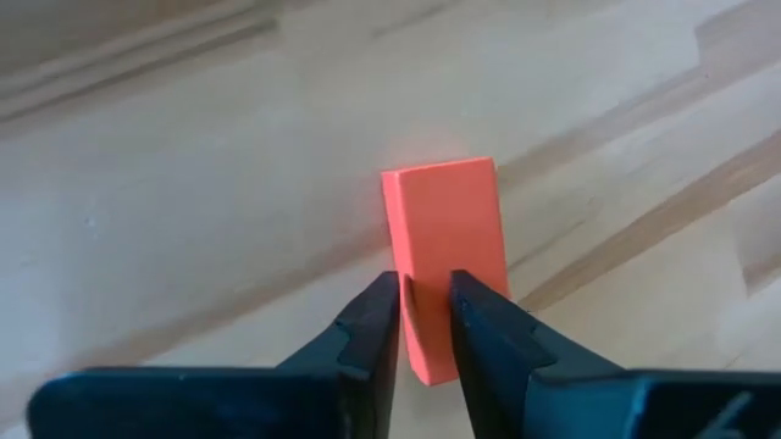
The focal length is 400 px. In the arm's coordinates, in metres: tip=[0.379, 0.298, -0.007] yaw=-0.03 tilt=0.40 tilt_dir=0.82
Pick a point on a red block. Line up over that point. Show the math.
Red block: at (446, 244)
Going straight down, the gripper lands at: (429, 291)
Error right in the picture ≈ 0.001 m
Error up in the picture ≈ 0.014 m
Picture right, in the arm's axes = (cos(yaw), sin(yaw)) = (cos(-0.03), sin(-0.03)) = (1.000, -0.030)
Picture up, in the arm's axes = (-sin(yaw), cos(yaw)) = (0.030, 1.000)
Move = error right × picture right + error up × picture up = 0.001 × (1.000, -0.030) + 0.014 × (0.030, 1.000) = (0.001, 0.014) m
Goal = tip + move = (0.379, 0.298) + (0.001, 0.014) = (0.380, 0.312) m
Length of the move = √(0.001² + 0.014²) = 0.014 m
Already lined up (within 0.02 m)? 0.014 < 0.02, so yes
